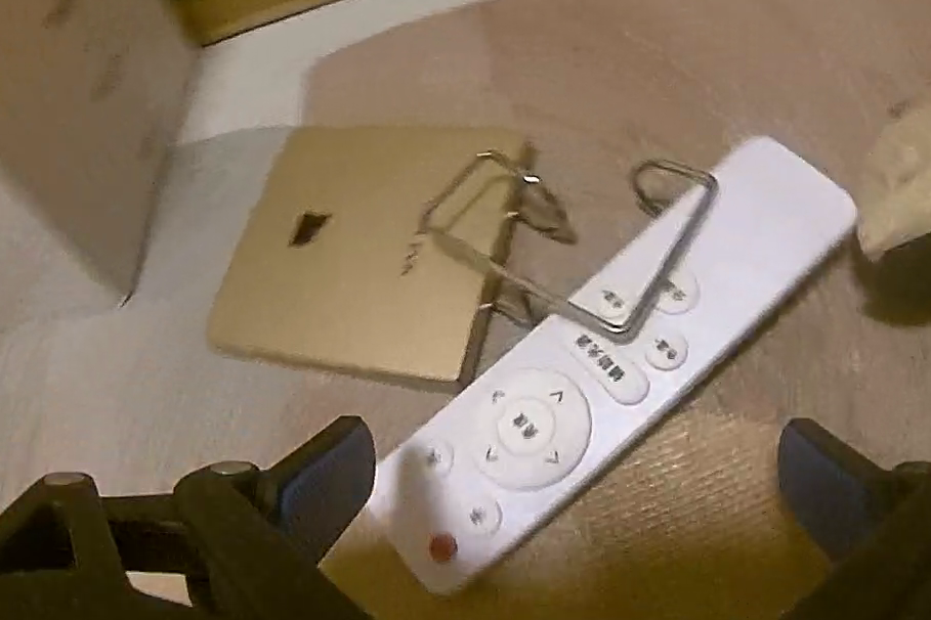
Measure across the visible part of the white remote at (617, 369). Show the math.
True size ~ 3.1 cm
Edge pixels: (577, 324), (659, 417)
Size in pixels = sqrt((659 - 577)**2 + (417 - 324)**2) = 124 px
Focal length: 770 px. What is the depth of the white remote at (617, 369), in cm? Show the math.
Distance from the camera = focal length * true size / size in pixels = 770 * 3.1 / 124 = 19.2 cm
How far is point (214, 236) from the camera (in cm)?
24.5
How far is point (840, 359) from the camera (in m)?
0.193
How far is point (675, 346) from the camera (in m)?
0.180
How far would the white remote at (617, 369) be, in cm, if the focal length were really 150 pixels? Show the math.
Distance from the camera = focal length * true size / size in pixels = 150 * 3.1 / 124 = 3.8 cm
